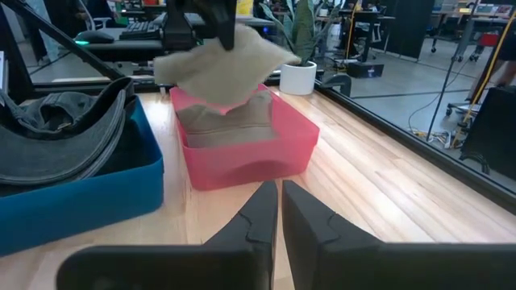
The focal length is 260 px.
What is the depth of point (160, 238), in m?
0.28
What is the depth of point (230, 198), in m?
0.34
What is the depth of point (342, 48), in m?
3.77
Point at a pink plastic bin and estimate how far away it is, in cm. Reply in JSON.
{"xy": [226, 166], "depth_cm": 34.0}
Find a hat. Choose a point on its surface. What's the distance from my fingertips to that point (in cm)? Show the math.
Where the fingertips would meet: at (281, 190), depth ~ 10.9 cm
Hat: at (219, 75), depth ~ 35.3 cm
Ahead = object depth - fingertip depth = 35.3 - 10.9 = 24.4 cm
Right of the fingertips ~ -5.9 cm
Down from the fingertips ~ -11.4 cm
Total distance = sqrt(ahead**2 + right**2 + down**2) = sqrt(24.4**2 + (-5.9)**2 + (-11.4)**2) = 27.6 cm
